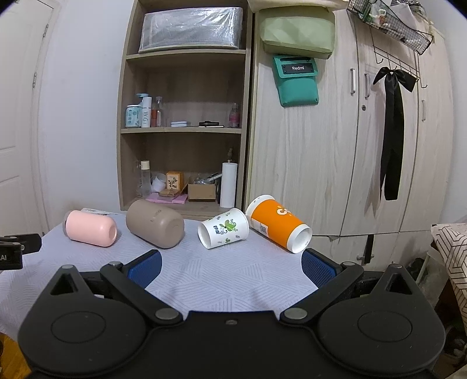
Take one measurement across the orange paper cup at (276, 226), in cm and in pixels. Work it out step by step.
Physical size ~ 7.0 cm
Opposite edges: (268, 238), (289, 211)
Size in the image = sqrt((289 - 268)**2 + (238 - 211)**2) = 34 px
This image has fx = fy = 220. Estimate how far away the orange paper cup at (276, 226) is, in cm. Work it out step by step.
Depth = focal length * physical size / size in the image = 220 * 7.0 / 34 = 45.3 cm
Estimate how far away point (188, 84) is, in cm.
91.4
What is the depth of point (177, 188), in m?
0.970
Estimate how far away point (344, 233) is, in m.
0.782
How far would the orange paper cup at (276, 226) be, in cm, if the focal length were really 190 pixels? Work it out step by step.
Depth = focal length * physical size / size in the image = 190 * 7.0 / 34 = 39.1 cm
